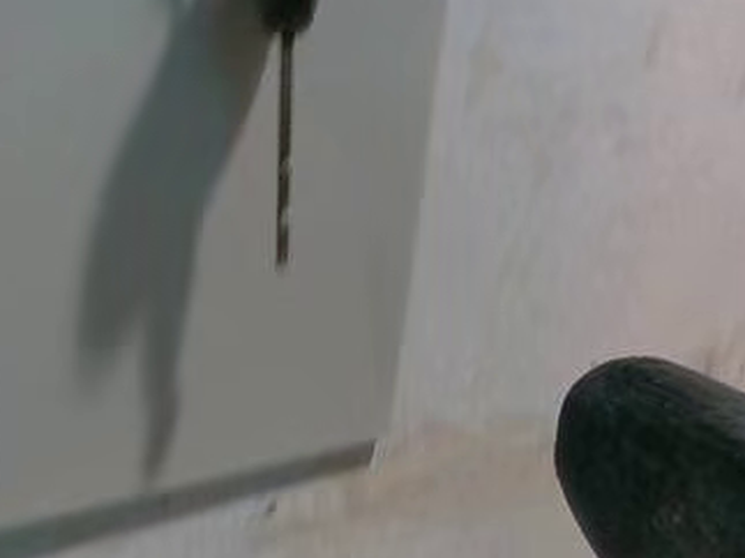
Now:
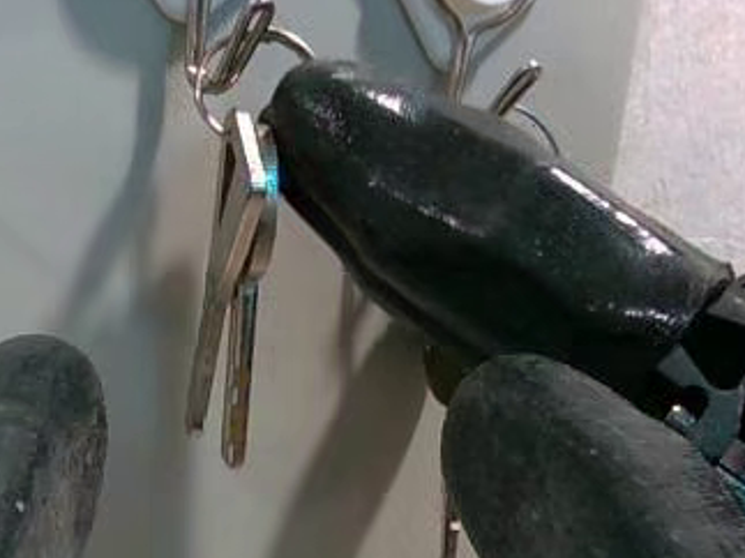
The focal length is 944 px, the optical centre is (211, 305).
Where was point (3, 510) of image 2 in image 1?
on the gripper
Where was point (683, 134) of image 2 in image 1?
out of view
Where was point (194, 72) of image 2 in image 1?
out of view
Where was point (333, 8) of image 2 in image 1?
out of view
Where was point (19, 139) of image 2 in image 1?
out of view
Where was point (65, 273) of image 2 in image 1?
out of view
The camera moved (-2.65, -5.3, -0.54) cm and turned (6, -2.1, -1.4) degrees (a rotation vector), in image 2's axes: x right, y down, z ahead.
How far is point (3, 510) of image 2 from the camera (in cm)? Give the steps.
In image 1: it moves with the camera, so can't triangulate
Estimated depth ≈ 6.6 cm
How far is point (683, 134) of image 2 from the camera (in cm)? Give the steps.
In image 1: out of view, so can't triangulate
Estimated depth ≈ 25.0 cm
